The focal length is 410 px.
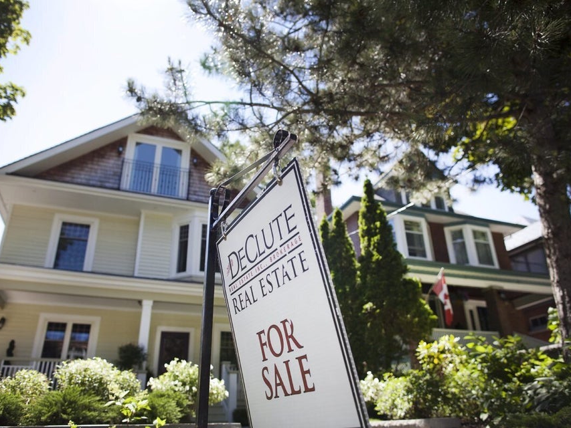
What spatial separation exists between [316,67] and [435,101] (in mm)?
1769

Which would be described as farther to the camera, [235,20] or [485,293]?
[485,293]

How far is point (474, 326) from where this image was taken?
1923 cm

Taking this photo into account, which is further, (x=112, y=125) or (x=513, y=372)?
(x=112, y=125)

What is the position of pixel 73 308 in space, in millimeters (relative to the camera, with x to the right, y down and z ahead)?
(-6198, 2764, 11836)

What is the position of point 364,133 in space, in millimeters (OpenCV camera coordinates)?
(1373, -1408, 7250)

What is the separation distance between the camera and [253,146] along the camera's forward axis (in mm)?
6634

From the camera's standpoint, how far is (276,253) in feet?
5.83

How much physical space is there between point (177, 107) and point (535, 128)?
209 inches

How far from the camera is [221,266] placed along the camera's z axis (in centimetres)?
229

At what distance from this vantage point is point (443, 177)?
7.38 metres

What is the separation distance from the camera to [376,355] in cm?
1069

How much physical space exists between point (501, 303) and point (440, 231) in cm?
414

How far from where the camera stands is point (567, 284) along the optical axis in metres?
5.59

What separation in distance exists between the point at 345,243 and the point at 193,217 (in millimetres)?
4981

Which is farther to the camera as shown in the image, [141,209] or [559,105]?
[141,209]

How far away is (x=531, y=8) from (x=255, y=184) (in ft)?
11.7

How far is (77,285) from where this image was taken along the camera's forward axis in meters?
10.4

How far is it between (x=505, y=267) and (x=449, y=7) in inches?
744

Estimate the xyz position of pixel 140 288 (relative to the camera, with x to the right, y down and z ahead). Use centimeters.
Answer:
(-383, 198, 1080)

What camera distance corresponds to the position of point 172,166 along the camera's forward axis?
14714mm

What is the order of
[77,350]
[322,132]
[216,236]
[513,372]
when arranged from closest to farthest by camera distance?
[216,236] → [513,372] → [322,132] → [77,350]

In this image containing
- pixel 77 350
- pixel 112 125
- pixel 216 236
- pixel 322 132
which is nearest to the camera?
pixel 216 236
